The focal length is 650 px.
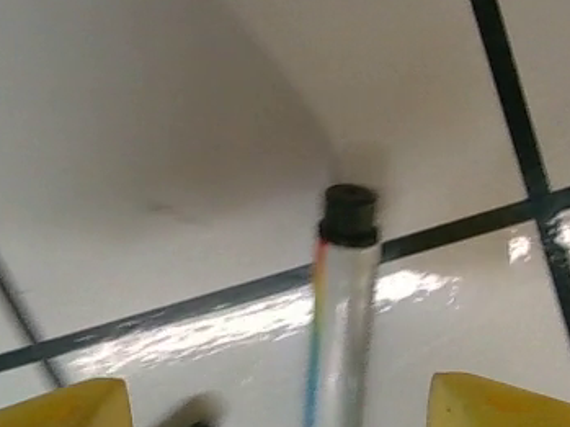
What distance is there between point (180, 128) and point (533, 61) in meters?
0.058

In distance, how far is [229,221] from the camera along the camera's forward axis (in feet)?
0.379

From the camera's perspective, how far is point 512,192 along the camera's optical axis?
10.9cm

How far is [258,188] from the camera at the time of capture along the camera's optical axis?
11.3cm

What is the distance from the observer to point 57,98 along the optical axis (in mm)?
110

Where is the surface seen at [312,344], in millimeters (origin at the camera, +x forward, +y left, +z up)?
(119, -5, -24)

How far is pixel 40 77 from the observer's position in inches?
4.26

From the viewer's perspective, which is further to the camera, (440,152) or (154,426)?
(154,426)

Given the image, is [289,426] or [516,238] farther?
[289,426]

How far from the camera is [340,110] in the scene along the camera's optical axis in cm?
10.6

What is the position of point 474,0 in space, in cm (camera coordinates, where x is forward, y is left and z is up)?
(9.7, -2.9, 3.2)

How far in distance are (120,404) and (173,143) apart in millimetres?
44

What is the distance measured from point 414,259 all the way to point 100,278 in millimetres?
59

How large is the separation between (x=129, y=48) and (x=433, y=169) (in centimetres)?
5.4

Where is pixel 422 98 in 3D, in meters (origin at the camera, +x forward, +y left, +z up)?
(0.104, -0.022, 0.018)

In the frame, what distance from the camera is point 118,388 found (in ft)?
0.293

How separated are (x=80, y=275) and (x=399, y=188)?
0.203 ft

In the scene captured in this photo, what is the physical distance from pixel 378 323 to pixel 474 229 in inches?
0.97

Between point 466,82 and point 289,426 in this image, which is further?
point 289,426

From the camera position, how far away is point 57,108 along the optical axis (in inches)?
4.34

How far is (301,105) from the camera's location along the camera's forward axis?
0.106 metres
